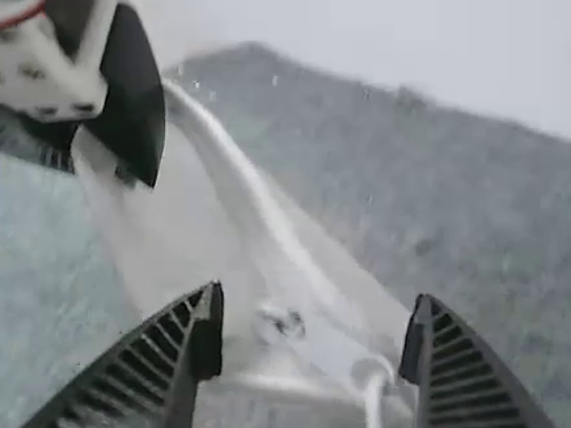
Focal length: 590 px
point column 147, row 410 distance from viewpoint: 0.091 m
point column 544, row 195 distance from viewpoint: 0.350 m
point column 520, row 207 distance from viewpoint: 0.346 m
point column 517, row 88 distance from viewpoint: 0.421 m
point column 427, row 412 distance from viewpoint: 0.091 m
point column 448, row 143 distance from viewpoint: 0.398 m
